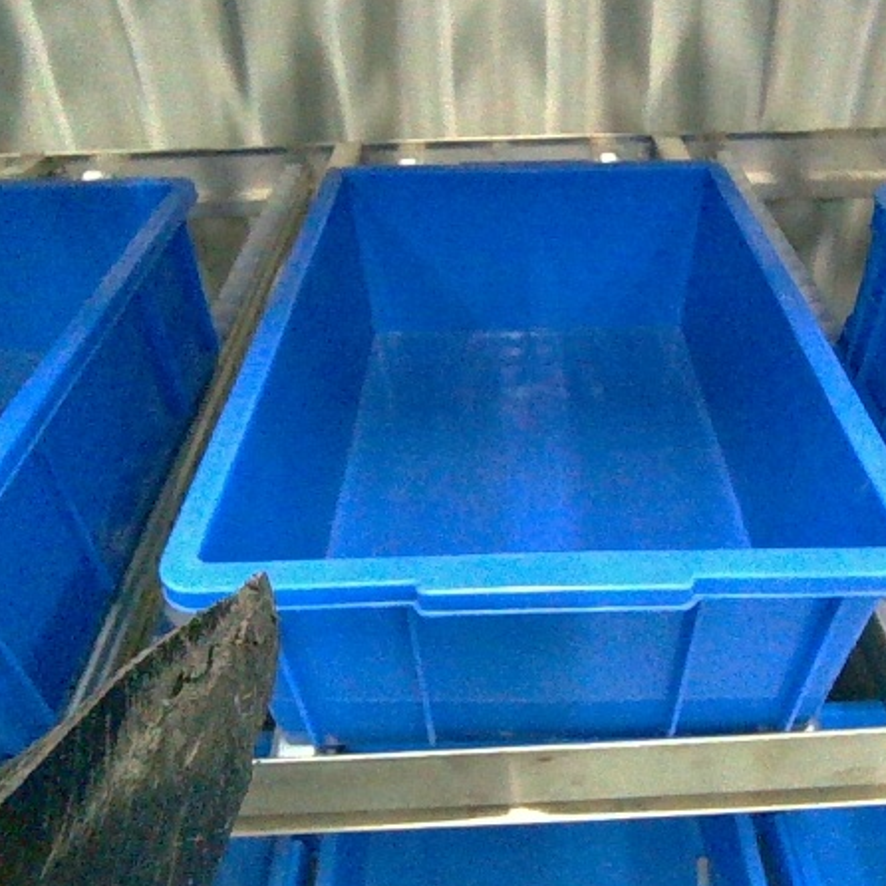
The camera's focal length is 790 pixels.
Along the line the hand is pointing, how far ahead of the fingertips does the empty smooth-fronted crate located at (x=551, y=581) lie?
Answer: 18.9cm along the approach axis.
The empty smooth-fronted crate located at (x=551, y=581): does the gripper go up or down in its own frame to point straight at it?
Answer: Go down.
